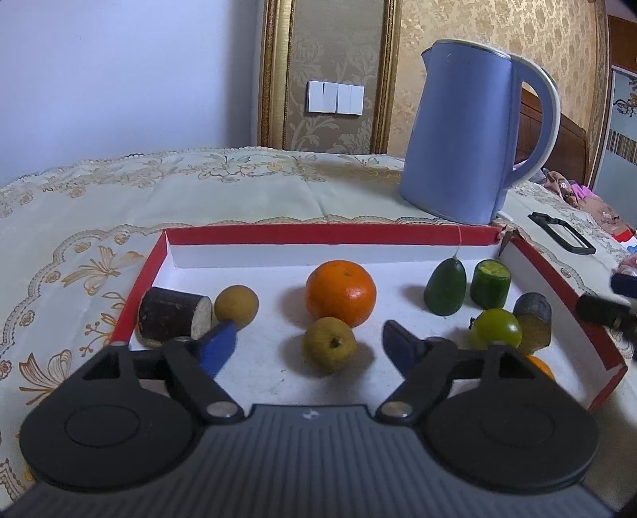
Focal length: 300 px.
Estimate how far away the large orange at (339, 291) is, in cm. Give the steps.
Physical size ≈ 4.2 cm
Edges: (306, 283), (375, 300)
Size in the image = √((375 − 306)² + (300 − 283)²) = 71 px
Depth = focal length × physical size ÷ size in the image = 300 × 4.2 ÷ 71 = 17.7 cm
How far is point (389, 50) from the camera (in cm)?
71.4
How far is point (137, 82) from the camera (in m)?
0.616
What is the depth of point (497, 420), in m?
0.048
